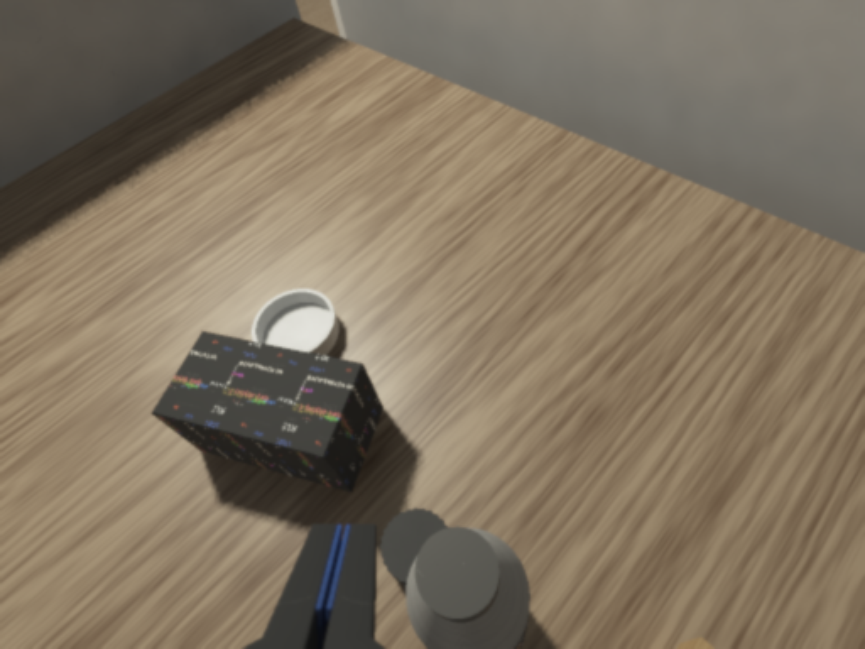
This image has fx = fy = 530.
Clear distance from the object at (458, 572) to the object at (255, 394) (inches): 4
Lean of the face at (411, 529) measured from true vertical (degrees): 90
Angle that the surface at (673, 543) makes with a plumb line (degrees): 90
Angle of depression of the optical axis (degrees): 55
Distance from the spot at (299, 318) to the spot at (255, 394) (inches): 5
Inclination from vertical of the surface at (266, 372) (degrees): 90
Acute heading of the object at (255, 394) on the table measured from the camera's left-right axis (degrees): 17
